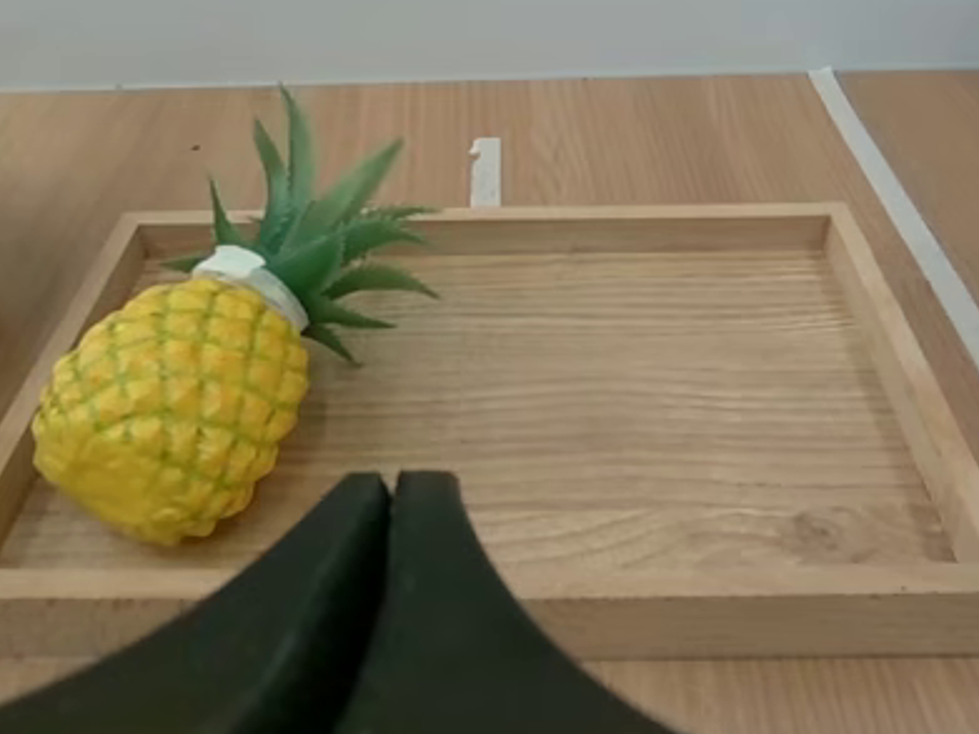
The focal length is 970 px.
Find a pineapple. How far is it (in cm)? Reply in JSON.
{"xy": [169, 409], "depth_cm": 22.1}
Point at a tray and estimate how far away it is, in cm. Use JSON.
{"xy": [687, 414], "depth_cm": 28.6}
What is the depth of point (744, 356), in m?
0.305
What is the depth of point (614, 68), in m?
0.481
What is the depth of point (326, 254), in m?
0.281
